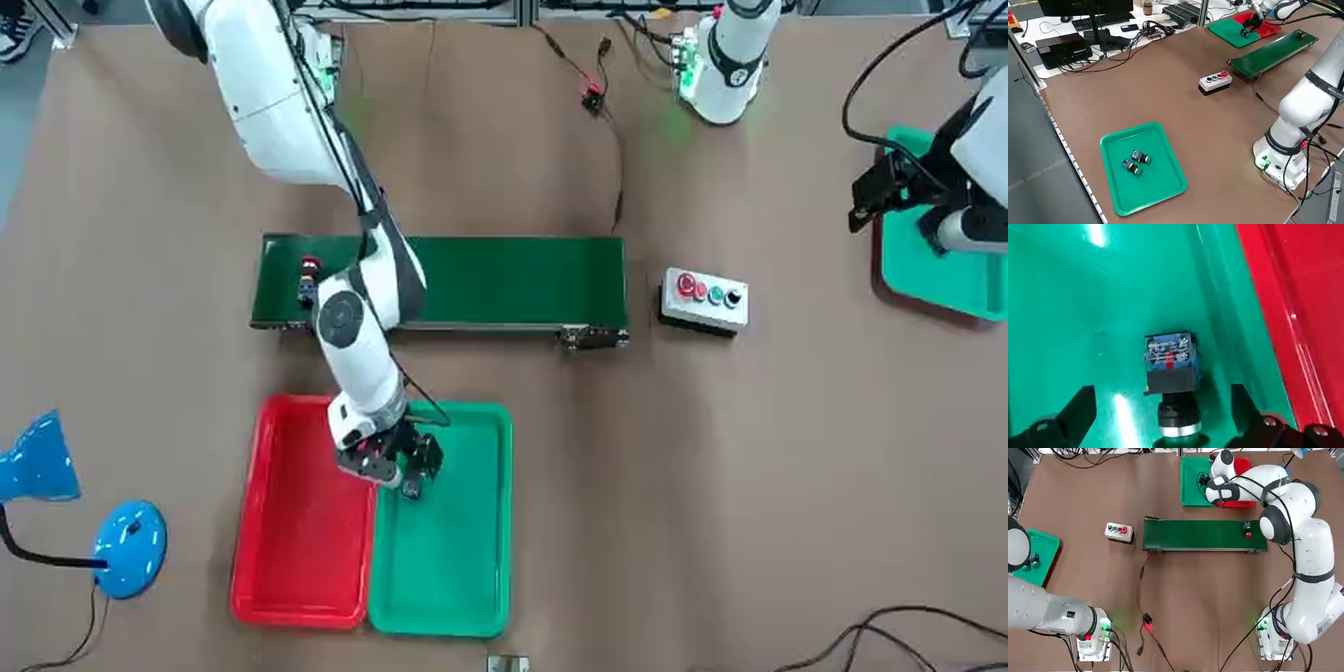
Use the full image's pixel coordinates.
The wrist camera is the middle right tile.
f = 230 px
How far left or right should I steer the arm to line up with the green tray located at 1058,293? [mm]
Left: 106 mm.
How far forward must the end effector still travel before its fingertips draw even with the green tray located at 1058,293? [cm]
Roughly 7.0 cm.
